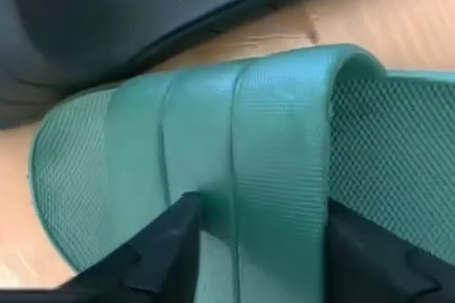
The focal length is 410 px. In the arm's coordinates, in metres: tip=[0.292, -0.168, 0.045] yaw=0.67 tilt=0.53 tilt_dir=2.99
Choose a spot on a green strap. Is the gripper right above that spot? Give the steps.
Green strap: at (261, 153)
Where the gripper would land: (245, 216)
Error right in the picture ~ 0.009 m
Error up in the picture ~ 0.016 m
Picture right, in the arm's axes = (cos(yaw), sin(yaw)) = (cos(0.67), sin(0.67)) = (0.784, 0.621)
Picture up, in the arm's axes = (-sin(yaw), cos(yaw)) = (-0.621, 0.784)
Move = error right * picture right + error up * picture up = 0.009 * (0.784, 0.621) + 0.016 * (-0.621, 0.784) = (-0.003, 0.018) m
Target = tip + move = (0.292, -0.168) + (-0.003, 0.018) = (0.289, -0.150) m
Distance to move = sqrt((-0.003)**2 + 0.018**2) = 0.018 m
Lined up (within 0.02 m)? 0.018 < 0.02, so yes
